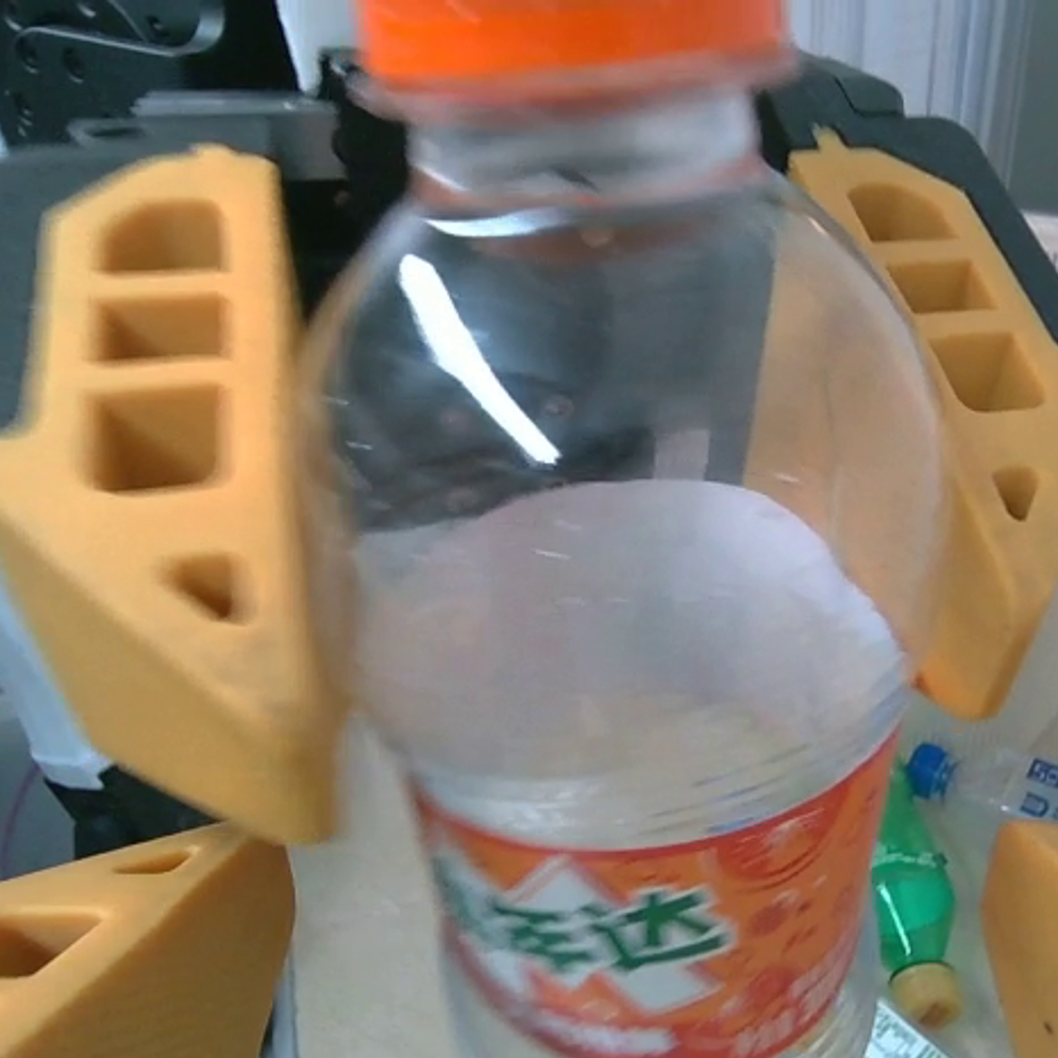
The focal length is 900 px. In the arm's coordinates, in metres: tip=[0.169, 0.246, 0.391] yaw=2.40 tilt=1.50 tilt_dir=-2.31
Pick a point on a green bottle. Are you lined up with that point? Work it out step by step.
Green bottle: at (911, 868)
Going straight down, the gripper lands at: (636, 862)
Error right in the picture ≈ 0.123 m
Error up in the picture ≈ 0.245 m
Picture right, in the arm's axes = (cos(yaw), sin(yaw)) = (cos(2.40), sin(2.40)) = (-0.737, 0.675)
Picture up, in the arm's axes = (-sin(yaw), cos(yaw)) = (-0.675, -0.737)
Move = error right × picture right + error up × picture up = 0.123 × (-0.737, 0.675) + 0.245 × (-0.675, -0.737) = (-0.256, -0.098) m
Goal = tip + move = (0.169, 0.246) + (-0.256, -0.098) = (-0.087, 0.148) m
Distance to move = √((-0.256)² + (-0.098)²) = 0.274 m
Lined up (within 0.02 m)? 0.274 ≥ 0.02, so no
